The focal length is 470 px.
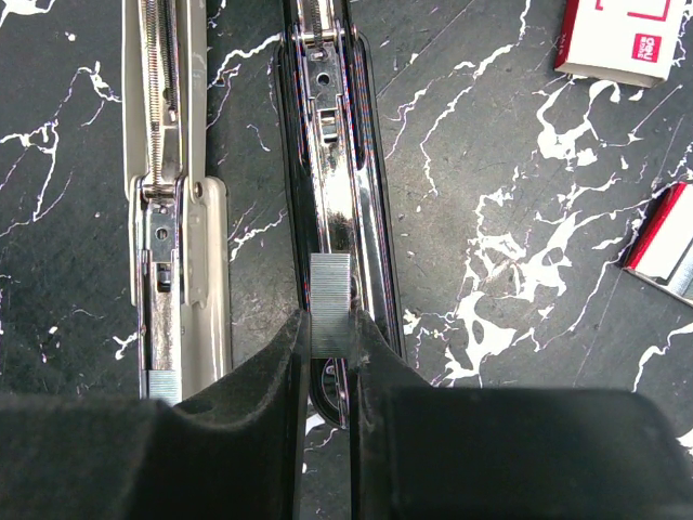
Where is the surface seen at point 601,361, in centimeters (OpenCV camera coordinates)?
(10.6, 4.2, 19.2)

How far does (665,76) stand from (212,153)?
0.573 ft

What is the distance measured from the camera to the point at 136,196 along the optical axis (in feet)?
0.542

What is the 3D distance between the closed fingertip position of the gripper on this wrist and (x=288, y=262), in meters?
0.050

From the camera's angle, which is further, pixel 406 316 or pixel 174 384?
pixel 406 316

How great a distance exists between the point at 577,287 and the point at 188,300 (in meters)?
0.153

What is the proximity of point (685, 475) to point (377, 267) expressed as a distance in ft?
0.461

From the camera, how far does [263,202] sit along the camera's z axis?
0.191 metres

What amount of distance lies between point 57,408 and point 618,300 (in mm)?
205

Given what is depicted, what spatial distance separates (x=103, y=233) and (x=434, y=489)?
0.196m

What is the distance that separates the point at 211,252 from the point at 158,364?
1.80 inches

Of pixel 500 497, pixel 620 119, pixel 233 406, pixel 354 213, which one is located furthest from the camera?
pixel 620 119

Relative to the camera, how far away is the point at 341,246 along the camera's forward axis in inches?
6.41

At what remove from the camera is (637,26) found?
17.0 centimetres

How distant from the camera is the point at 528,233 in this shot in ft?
0.618

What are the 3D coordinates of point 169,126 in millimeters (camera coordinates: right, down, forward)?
(-63, -48, 168)

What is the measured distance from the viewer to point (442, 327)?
193 mm

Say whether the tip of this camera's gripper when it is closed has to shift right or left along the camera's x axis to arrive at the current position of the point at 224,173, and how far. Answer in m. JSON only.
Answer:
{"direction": "left", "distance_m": 0.044}

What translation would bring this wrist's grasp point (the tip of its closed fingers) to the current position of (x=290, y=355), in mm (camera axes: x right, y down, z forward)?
(-7, 2, -46)

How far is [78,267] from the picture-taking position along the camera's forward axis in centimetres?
19.5

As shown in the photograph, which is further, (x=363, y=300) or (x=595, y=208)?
(x=595, y=208)

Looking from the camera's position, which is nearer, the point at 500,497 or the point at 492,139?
the point at 500,497

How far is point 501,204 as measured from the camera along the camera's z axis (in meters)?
0.188

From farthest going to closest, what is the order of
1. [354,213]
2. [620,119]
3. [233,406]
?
[620,119]
[354,213]
[233,406]

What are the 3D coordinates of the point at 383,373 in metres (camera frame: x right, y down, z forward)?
(0.007, 0.022, 0.092)

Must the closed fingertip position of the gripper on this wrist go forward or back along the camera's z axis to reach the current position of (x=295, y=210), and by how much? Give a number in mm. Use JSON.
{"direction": "forward", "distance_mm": 38}

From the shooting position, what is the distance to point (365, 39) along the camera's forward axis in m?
0.180
